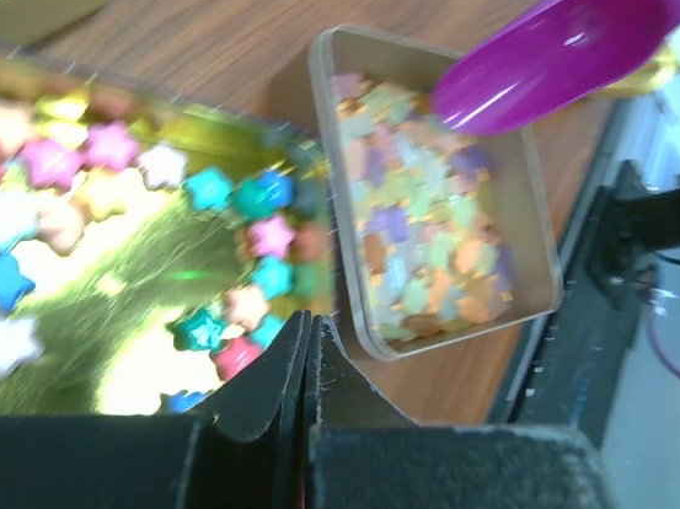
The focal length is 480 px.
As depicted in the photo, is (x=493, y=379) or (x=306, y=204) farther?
(x=493, y=379)

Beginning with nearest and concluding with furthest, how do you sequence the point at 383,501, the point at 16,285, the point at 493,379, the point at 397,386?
the point at 383,501
the point at 16,285
the point at 397,386
the point at 493,379

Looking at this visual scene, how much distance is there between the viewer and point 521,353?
406 millimetres

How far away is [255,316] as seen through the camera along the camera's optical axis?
24.6cm

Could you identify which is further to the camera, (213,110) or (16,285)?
(213,110)

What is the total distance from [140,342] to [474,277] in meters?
0.239

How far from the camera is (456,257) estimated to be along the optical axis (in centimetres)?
35.7

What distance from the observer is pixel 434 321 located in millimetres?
340

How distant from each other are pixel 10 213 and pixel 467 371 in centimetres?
30.3

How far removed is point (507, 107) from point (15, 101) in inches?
9.88

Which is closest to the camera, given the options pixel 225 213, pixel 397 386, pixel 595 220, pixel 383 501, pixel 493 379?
pixel 383 501

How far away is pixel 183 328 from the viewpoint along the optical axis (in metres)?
0.231

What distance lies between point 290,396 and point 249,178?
0.188m

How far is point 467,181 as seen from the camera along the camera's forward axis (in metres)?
0.381

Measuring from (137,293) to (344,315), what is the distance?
104 millimetres

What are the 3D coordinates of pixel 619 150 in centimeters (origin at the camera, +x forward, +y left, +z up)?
(58.8, -34.7, 12.9)

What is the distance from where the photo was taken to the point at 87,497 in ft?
0.098

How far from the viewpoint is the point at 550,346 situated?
0.426m

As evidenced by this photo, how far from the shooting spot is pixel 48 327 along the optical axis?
0.201m

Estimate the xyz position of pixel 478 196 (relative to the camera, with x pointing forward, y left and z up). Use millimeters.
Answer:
(383, -111, 47)

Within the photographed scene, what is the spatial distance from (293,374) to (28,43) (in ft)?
0.719

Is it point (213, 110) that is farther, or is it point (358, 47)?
point (358, 47)

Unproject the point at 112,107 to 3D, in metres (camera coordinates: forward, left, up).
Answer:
(0.211, 0.102, 0.066)
